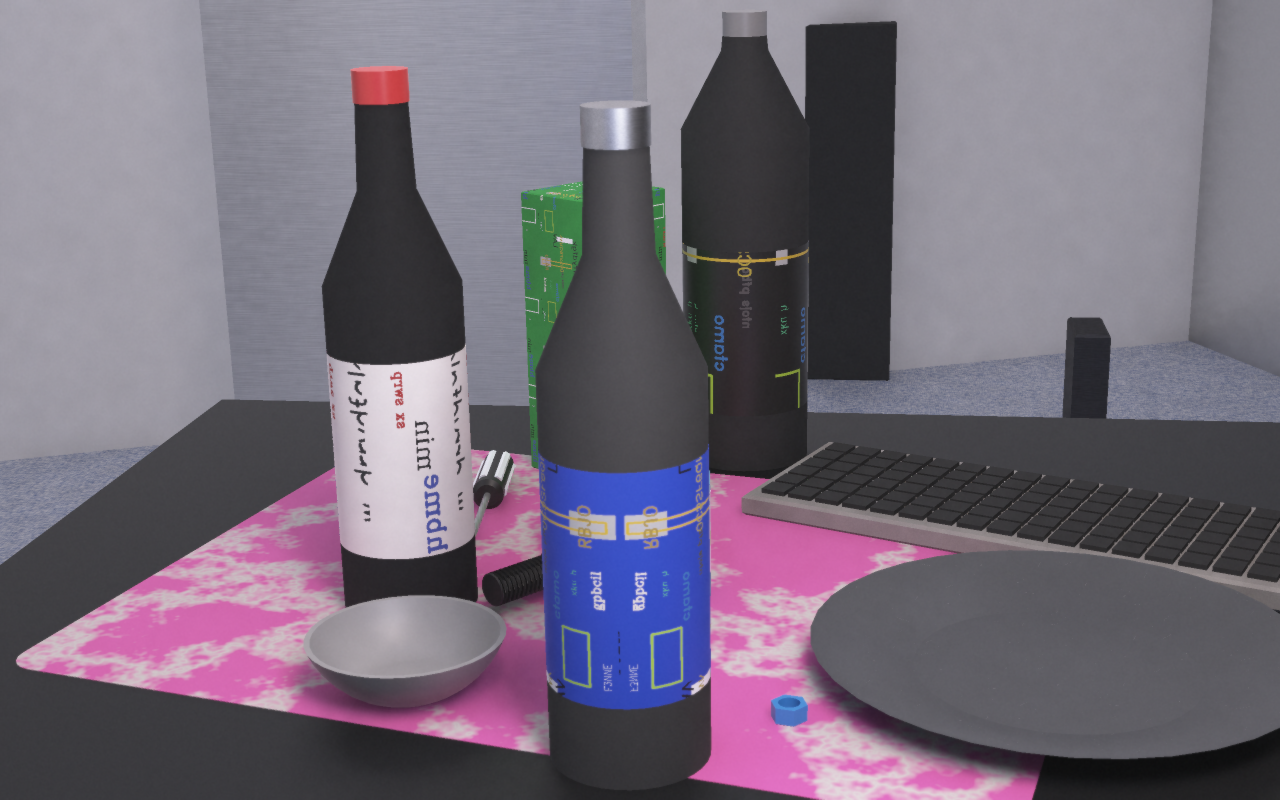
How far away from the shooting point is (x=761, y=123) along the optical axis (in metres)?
1.134

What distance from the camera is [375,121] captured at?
0.895 metres

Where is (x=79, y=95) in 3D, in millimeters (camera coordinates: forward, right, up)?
(3570, -1167, 634)

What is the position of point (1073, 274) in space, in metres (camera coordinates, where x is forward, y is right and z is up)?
(4.360, 1.102, 0.319)

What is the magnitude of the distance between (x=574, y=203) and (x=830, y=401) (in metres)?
2.955

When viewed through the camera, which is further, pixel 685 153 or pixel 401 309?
pixel 685 153

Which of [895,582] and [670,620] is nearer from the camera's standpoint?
[670,620]

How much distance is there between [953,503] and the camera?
1.074 metres

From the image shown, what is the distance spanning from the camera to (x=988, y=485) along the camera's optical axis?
1.108 metres

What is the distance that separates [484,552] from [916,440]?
0.365m

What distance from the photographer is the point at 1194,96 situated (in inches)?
170.25

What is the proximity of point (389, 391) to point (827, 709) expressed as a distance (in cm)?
28.3

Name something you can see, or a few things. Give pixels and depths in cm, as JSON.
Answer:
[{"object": "nut", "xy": [789, 710], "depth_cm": 82.4}, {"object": "plate", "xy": [1056, 653], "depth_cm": 89.0}]

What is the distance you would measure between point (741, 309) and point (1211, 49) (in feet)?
11.506

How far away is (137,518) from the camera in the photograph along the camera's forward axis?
3.703 ft

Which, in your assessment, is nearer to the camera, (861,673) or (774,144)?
(861,673)

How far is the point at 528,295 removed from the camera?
1.175 meters

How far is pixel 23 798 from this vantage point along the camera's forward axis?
0.775 meters
